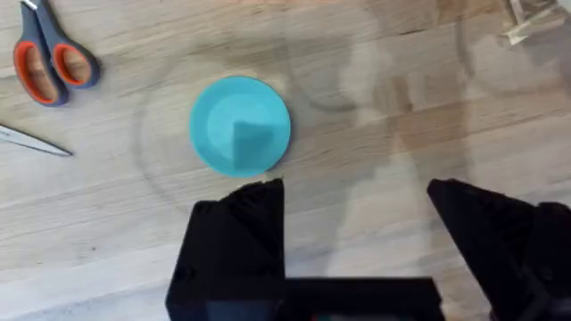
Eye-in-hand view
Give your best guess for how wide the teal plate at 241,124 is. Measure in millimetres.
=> Best guess: 115 mm.
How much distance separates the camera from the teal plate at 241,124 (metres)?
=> About 0.373 m.
